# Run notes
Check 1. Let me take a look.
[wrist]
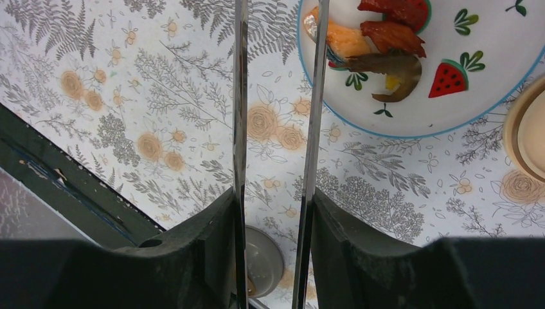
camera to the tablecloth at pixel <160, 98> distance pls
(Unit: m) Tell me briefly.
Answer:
About 0.361 m.
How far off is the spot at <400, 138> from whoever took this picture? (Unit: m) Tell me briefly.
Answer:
Maybe 0.271 m.
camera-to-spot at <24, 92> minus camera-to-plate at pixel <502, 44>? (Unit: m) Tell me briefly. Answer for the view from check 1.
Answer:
Around 0.193 m, I think.
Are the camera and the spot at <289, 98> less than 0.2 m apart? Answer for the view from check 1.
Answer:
No.
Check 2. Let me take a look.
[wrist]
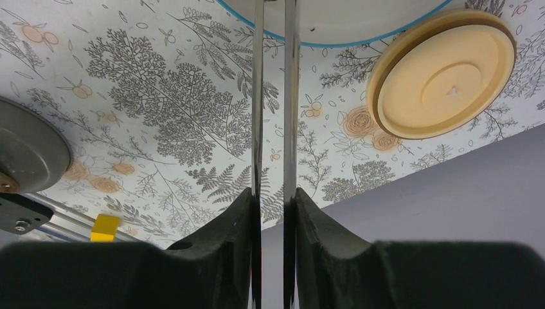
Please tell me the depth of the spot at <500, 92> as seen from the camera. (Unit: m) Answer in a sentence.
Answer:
It's roughly 0.231 m from the lens.
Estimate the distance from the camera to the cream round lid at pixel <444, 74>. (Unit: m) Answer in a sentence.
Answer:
It's 0.221 m away.
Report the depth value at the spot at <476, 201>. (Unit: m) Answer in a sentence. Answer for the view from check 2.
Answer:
I'd estimate 0.297 m.
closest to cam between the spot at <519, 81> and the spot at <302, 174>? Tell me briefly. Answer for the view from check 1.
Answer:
The spot at <519, 81>.
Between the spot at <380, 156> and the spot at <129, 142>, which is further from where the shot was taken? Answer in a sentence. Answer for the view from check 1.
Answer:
My answer is the spot at <129, 142>.
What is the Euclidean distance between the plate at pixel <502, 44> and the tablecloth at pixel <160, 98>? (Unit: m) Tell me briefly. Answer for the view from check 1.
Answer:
approx 0.366 m
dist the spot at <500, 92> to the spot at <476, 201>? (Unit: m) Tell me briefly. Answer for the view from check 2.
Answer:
0.125 m
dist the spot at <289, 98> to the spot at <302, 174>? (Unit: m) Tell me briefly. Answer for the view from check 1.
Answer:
Around 0.092 m.
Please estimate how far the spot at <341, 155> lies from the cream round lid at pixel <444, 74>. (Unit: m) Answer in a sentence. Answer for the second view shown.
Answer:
The distance is about 0.119 m.
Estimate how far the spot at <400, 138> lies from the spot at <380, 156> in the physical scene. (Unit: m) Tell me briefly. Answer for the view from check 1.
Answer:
0.038 m
